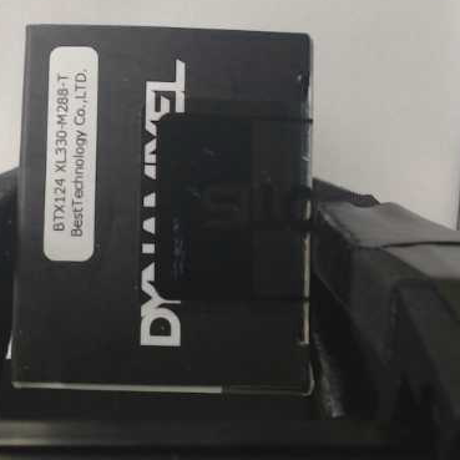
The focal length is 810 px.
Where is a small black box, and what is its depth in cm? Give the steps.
Location: (162, 269)
Edges: (161, 389), (171, 29)
Size in pixels = √((171 - 161)² + (389 - 29)²) = 360 px
Actual size ≈ 5.8 cm
Distance = focal length × actual size / size in pixels = 810 × 5.8 / 360 = 13.1 cm
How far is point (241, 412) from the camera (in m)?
0.124
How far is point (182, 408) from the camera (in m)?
0.124
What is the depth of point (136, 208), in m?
0.129
